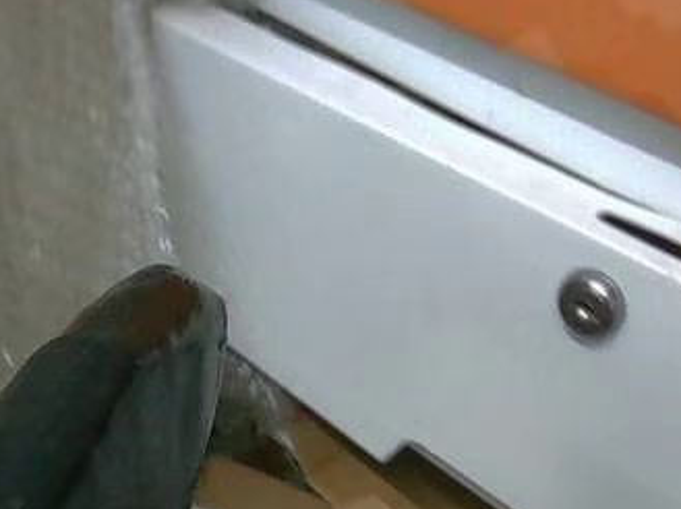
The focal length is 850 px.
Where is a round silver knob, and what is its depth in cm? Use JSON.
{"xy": [590, 305], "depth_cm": 24.2}
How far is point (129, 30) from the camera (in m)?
0.289
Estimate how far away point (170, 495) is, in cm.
8.1
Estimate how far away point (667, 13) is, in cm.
21.9
